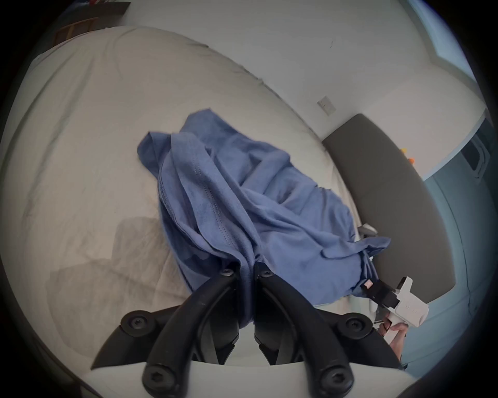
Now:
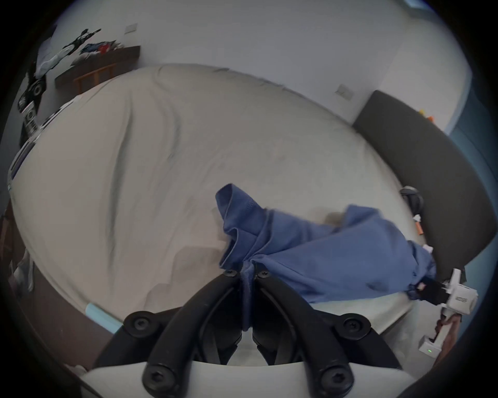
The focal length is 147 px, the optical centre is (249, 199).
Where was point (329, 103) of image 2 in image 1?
[305, 112]
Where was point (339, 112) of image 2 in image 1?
[312, 124]
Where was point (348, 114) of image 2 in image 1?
[321, 129]
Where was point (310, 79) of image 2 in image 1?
[295, 82]
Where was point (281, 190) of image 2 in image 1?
hidden
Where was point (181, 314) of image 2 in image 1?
on the gripper
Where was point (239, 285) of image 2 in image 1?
on the gripper
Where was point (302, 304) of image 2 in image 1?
on the gripper
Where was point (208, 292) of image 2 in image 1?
on the gripper
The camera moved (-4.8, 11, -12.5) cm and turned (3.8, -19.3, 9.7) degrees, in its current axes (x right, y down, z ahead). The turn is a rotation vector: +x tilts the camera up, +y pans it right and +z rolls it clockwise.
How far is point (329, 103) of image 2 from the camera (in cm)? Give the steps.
In image 1: (305, 112)
Lens distortion: too large to triangulate
Depth by eye ≈ 105.2 cm
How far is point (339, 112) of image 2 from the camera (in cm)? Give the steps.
In image 1: (312, 124)
Lens distortion: too large to triangulate
Depth by eye ≈ 109.6 cm
